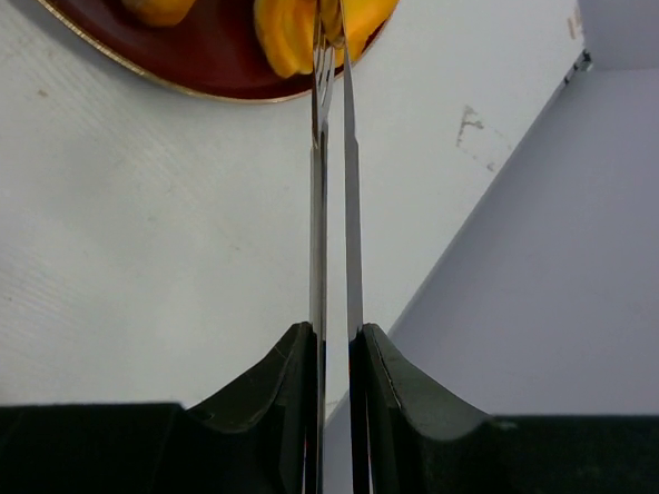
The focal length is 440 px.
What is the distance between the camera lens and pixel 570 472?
0.099 ft

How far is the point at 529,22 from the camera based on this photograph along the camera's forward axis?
496 mm

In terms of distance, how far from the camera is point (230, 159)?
12.22 inches

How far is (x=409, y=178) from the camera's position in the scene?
43.1cm

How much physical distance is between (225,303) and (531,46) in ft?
1.506

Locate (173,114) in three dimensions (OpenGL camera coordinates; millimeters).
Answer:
(-99, 84, -279)

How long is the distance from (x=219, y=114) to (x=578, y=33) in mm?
528

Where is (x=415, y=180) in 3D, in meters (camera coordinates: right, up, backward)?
(0.086, 0.066, -0.438)

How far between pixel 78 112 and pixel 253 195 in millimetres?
122

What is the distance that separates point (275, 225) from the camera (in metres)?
0.347

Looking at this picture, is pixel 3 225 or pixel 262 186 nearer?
pixel 3 225

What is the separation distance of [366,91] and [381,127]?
1.38 inches

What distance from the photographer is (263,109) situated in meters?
0.317

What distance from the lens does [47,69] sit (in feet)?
0.767

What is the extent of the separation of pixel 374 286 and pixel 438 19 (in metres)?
0.259

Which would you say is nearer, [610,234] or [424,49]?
[424,49]

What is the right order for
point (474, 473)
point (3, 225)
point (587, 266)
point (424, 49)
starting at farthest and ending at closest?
point (587, 266)
point (424, 49)
point (3, 225)
point (474, 473)

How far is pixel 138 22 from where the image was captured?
0.246m

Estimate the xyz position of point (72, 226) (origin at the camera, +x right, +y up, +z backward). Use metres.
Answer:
(-0.150, 0.012, -0.258)

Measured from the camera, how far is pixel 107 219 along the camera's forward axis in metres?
0.269

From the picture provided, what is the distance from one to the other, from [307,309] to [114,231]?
0.575 feet

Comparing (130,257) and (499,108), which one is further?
(499,108)

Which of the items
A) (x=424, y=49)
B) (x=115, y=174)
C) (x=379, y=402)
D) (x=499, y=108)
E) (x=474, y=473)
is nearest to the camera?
(x=474, y=473)
